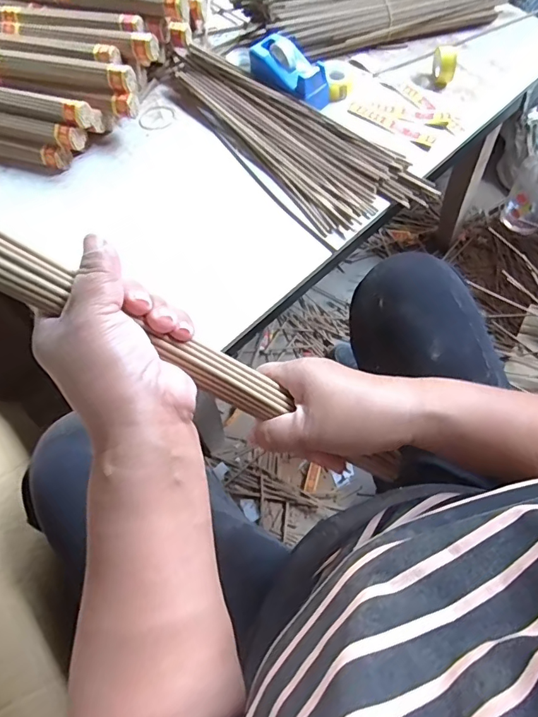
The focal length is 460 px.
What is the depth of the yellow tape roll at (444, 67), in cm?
60.5
